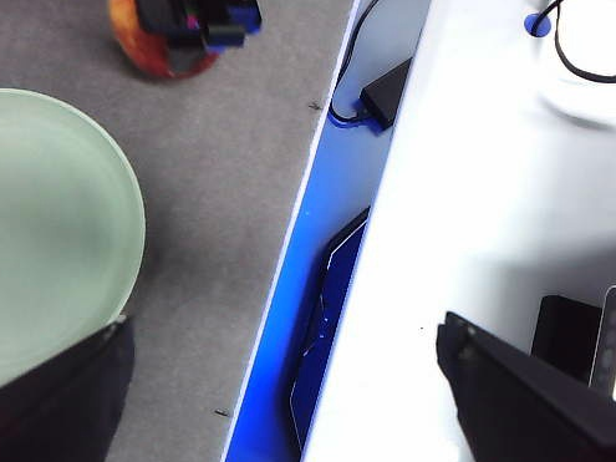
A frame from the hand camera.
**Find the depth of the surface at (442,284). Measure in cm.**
38.6

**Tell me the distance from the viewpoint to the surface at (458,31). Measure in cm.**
41.4

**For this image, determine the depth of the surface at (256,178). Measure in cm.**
39.3

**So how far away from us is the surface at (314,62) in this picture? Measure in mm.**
409

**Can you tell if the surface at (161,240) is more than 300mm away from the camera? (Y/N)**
Y

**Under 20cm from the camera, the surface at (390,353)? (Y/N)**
N

